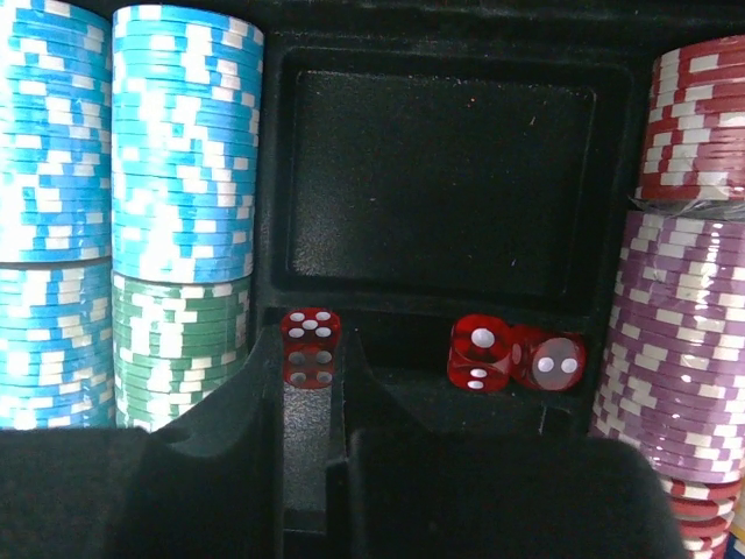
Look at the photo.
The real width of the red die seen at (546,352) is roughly 20 mm.
